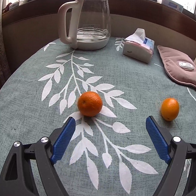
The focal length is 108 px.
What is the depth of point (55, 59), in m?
0.254
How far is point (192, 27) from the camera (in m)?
0.390
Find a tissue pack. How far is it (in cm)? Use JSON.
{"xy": [138, 47], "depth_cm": 29.9}
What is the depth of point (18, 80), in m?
0.180
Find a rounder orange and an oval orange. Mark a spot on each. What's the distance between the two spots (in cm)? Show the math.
Rounder orange: pixel (89, 103), depth ≈ 15.1 cm
Oval orange: pixel (170, 108), depth ≈ 16.6 cm
Offset in the image plane ≈ 13.5 cm
Depth offset = 16.6 − 15.1 = 1.5 cm
Distance = √(offset in the image plane² + depth offset²) = √(13.5² + 1.5²) = 13.6 cm
